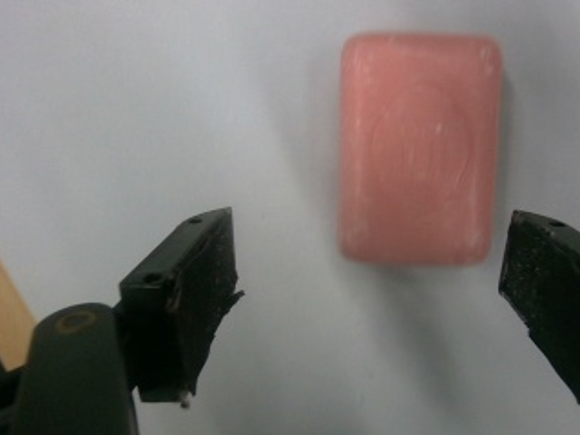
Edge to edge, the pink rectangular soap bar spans 5.1 cm.
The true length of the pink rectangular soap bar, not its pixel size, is 7.5 cm.
